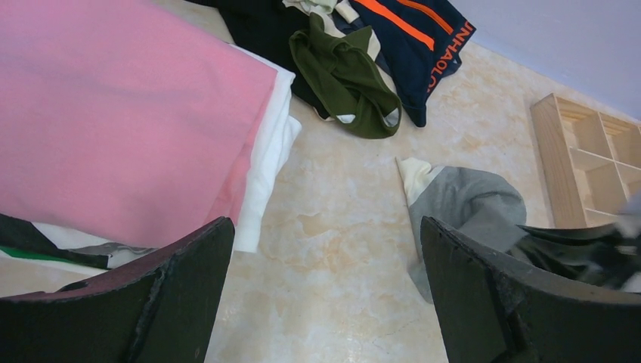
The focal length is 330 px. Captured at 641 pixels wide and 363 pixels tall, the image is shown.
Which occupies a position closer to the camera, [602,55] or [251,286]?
[251,286]

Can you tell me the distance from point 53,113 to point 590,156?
73.3 cm

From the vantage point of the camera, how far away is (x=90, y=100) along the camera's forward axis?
231 millimetres

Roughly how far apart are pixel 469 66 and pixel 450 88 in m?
0.085

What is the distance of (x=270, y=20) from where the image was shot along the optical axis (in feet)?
1.488

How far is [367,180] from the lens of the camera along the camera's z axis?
447mm

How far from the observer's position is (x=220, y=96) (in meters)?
0.270

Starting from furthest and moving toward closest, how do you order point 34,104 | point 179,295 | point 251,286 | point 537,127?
1. point 537,127
2. point 251,286
3. point 34,104
4. point 179,295

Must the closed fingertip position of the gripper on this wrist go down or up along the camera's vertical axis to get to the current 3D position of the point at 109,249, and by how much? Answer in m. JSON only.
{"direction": "down", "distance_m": 0.030}

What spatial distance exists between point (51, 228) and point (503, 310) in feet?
0.882

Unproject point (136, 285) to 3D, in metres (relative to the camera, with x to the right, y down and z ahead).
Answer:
(-0.043, 0.024, 0.074)

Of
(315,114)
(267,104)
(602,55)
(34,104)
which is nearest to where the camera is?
(34,104)

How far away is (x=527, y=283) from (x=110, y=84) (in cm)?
28.6

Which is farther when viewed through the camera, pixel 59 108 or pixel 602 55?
pixel 602 55

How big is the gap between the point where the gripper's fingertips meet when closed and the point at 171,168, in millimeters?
136

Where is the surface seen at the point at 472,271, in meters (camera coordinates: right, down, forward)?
(0.043, 0.026, 0.095)

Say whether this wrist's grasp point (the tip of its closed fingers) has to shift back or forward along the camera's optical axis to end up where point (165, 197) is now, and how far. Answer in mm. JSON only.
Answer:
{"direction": "forward", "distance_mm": 73}

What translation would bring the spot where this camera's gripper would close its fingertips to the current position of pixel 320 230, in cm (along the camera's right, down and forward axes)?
(-0.6, 4.0, 24.9)

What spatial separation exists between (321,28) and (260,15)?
8.7 cm

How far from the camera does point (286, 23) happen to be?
459 millimetres

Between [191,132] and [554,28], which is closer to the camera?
[191,132]

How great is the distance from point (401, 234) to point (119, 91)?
347 millimetres

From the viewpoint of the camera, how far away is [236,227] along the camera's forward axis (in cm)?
26.9

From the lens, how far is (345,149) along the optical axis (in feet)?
1.487

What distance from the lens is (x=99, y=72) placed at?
247 millimetres

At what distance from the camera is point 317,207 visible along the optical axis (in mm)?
408

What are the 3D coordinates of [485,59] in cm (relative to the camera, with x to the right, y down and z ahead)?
(31.7, -24.3, 64.3)
